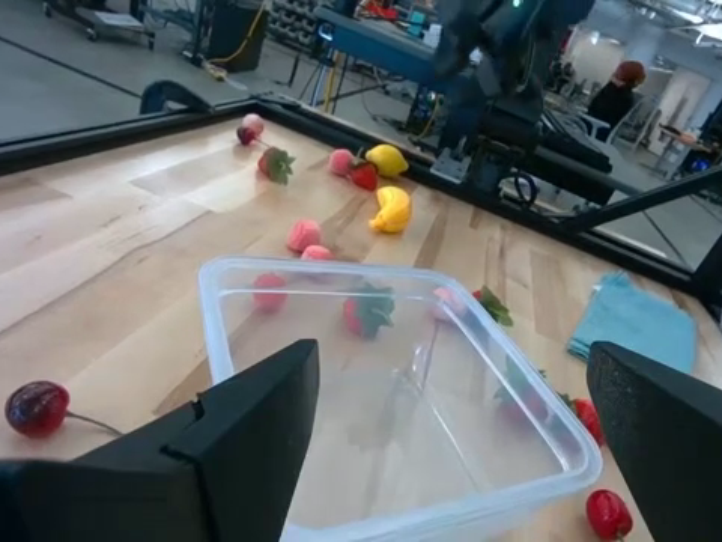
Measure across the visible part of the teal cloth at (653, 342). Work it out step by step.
Real span ~ 11.9 cm
Edges: (587, 308), (692, 362)
Span in pixels = sqrt((692 - 587)**2 + (362 - 308)**2) = 118 px
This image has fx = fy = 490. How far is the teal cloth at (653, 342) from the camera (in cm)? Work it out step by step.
Depth = focal length * real span / span in pixels = 490 * 11.9 / 118 = 49.4 cm
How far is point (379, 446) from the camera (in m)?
0.298
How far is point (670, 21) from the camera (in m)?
3.538
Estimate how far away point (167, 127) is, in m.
0.571
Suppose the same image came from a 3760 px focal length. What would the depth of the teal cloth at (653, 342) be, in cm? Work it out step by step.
Depth = focal length * real span / span in pixels = 3760 * 11.9 / 118 = 379.2 cm
